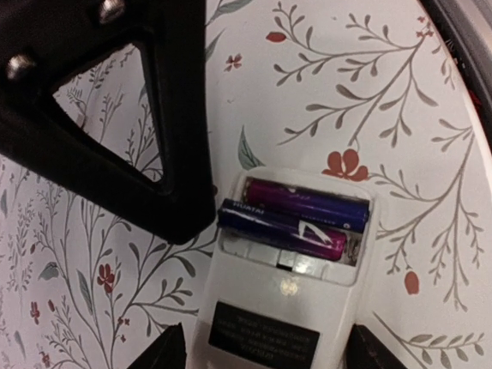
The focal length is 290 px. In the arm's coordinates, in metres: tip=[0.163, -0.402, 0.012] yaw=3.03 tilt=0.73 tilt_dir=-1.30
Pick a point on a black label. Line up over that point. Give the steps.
Black label: pixel (280, 346)
Going straight down, the gripper lands at: (266, 340)
Error right in the image: about 0.007 m
Error up in the image: about 0.001 m
Image right, in the arm's axes = (cos(yaw), sin(yaw)) = (cos(3.03), sin(3.03)) = (-0.994, 0.111)
Image up, in the arm's axes = (-sin(yaw), cos(yaw)) = (-0.111, -0.994)
Move = error right * image right + error up * image up = 0.007 * (-0.994, 0.111) + 0.001 * (-0.111, -0.994) = (-0.007, 0.000) m
Goal = tip + move = (0.163, -0.402) + (-0.007, 0.000) = (0.156, -0.402) m
Distance to move = sqrt((-0.007)^2 + 0.000^2) = 0.007 m
Already lined up (within 0.02 m)? 0.007 < 0.02, so yes
